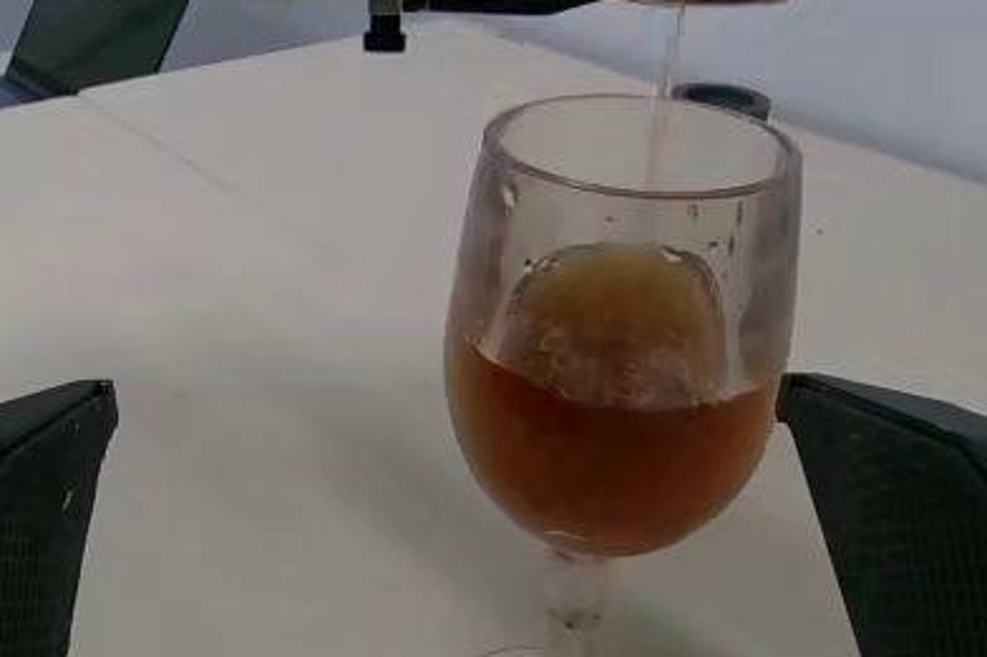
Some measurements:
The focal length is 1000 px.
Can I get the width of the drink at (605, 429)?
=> 2.3 in.
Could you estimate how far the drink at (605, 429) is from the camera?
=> 7.3 in.
